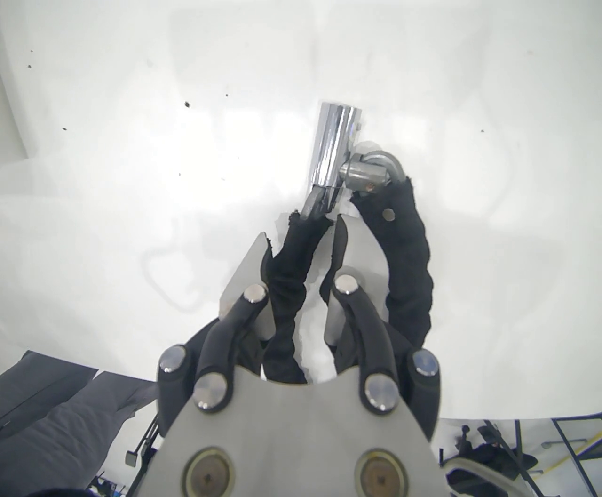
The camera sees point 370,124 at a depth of 11 cm.
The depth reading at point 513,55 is 9 cm.
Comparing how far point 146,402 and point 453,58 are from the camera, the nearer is point 453,58.
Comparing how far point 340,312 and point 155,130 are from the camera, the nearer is point 340,312.
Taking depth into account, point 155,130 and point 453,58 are 15 cm apart.
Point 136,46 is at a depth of 10 cm.
